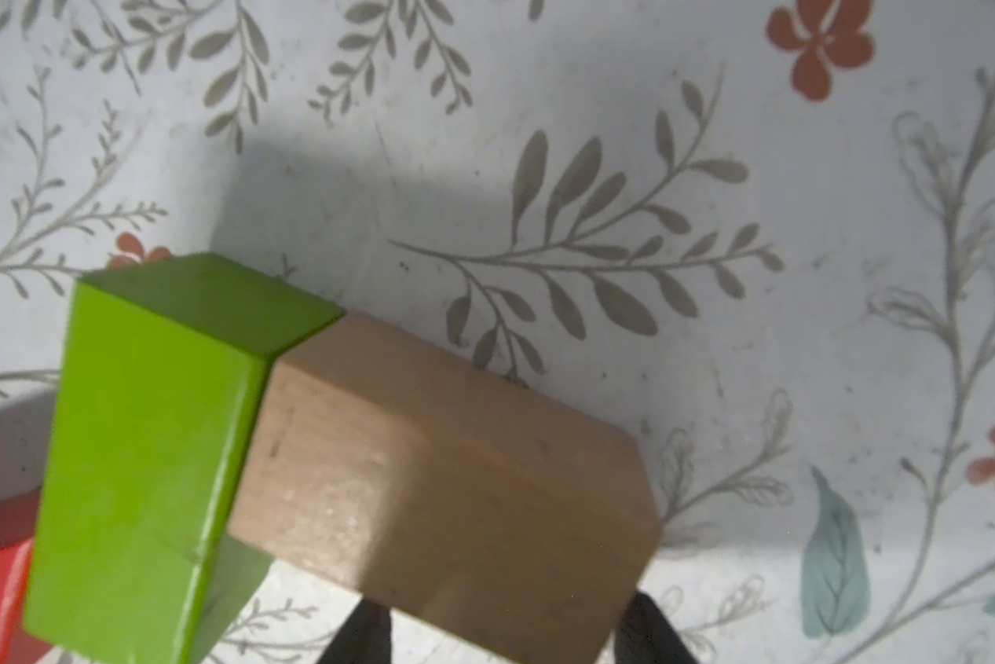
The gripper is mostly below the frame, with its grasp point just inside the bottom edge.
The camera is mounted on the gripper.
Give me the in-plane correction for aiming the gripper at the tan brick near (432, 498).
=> left 12mm, up 32mm
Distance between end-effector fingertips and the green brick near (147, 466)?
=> approx. 65mm
